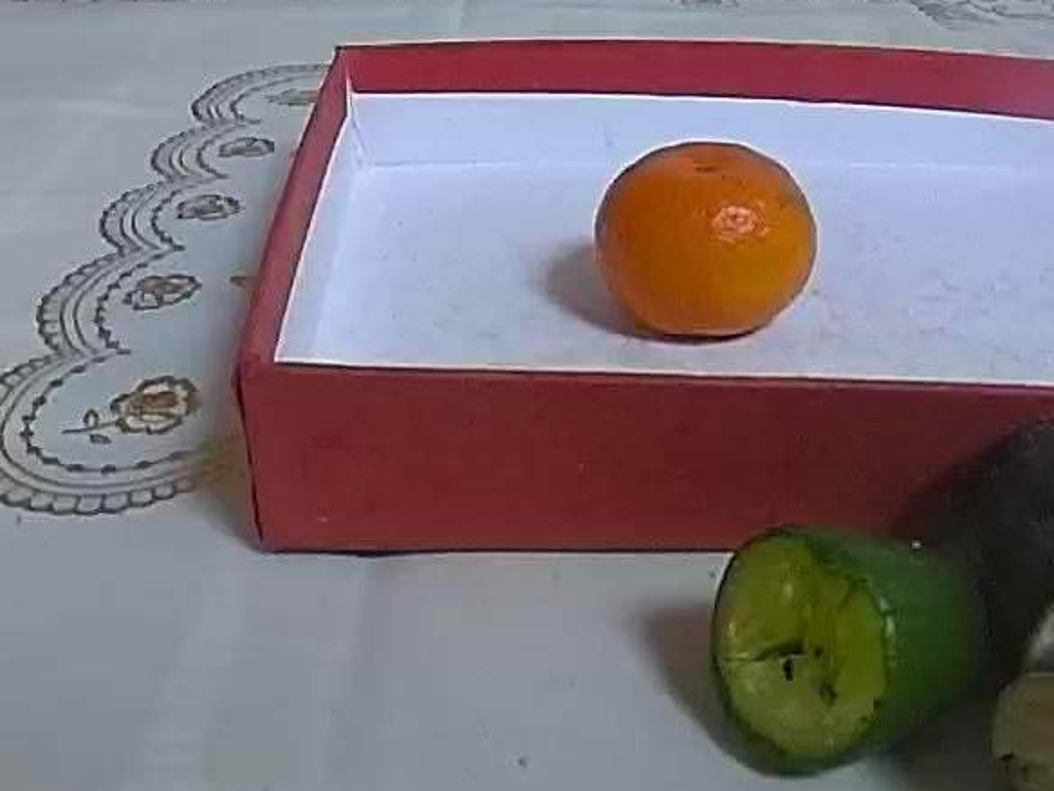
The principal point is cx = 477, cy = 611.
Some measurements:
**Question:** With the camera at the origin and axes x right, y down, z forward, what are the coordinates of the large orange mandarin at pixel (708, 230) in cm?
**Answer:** 5.4, -5.9, 24.9

